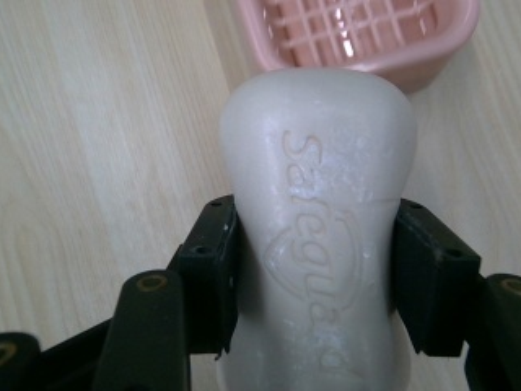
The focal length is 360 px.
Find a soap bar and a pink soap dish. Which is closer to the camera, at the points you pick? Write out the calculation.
Soap bar: at (318, 134), depth ≈ 7.0 cm
Pink soap dish: at (394, 38), depth ≈ 13.0 cm
Compare the depths: 7.0 < 13.0
Answer: soap bar
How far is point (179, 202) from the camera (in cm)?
15.6
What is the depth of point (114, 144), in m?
0.158
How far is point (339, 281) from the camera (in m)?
0.070
